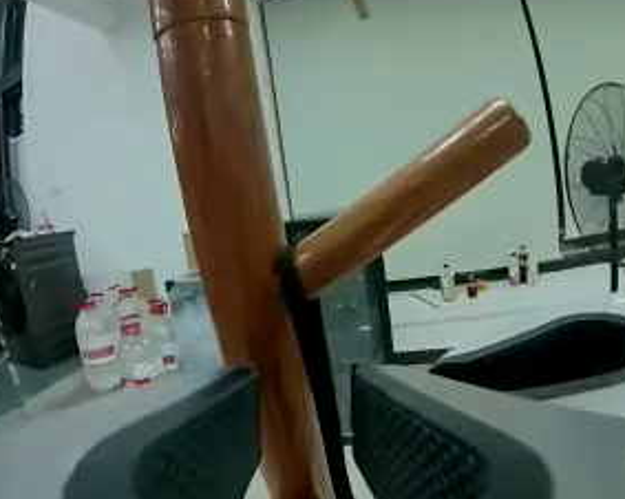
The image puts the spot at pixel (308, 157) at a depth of 7 feet.
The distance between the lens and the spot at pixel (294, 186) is 7 feet.
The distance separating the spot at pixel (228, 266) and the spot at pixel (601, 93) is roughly 6 feet.
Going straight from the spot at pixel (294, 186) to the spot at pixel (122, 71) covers 5 feet.
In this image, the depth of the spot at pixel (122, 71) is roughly 7 feet.
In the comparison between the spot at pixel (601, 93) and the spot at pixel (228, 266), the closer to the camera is the spot at pixel (228, 266).
